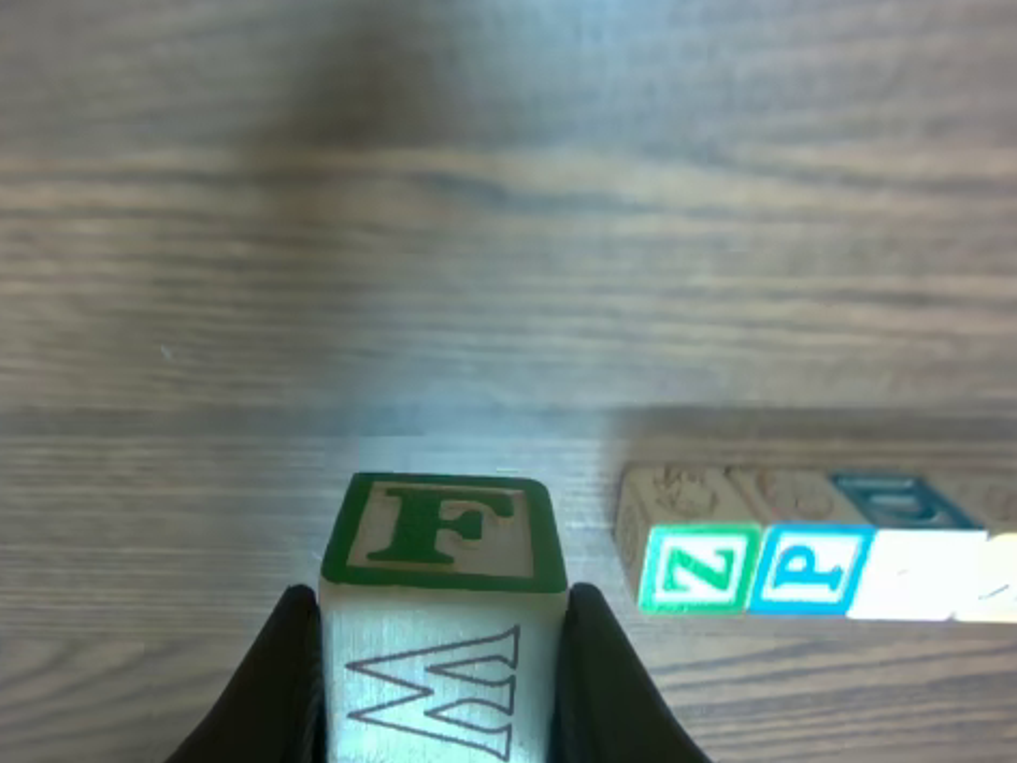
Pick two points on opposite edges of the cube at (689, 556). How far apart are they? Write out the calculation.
True size ≈ 4.2 cm
Edge pixels: (689, 467), (689, 613)
Apparent size = 613 - 467 = 146 px
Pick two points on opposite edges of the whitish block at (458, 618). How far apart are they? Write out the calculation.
True size ≈ 2.8 cm
Edge pixels: (323, 618), (560, 618)
Apparent size = 560 - 323 = 237 px
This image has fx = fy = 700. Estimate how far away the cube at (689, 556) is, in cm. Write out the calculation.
Distance from the camera = focal length * true size / apparent size = 700 * 4.2 / 146 = 20.1 cm
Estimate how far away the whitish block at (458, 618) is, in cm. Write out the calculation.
Distance from the camera = focal length * true size / apparent size = 700 * 2.8 / 237 = 8.3 cm
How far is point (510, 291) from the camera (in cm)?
19.1
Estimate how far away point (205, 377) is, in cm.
20.2
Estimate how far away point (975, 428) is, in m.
0.206
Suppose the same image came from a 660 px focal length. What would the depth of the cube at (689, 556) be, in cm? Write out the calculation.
Distance from the camera = focal length * true size / apparent size = 660 * 4.2 / 146 = 19.0 cm
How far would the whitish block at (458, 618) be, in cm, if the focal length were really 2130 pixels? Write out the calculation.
Distance from the camera = focal length * true size / apparent size = 2130 * 2.8 / 237 = 25.2 cm
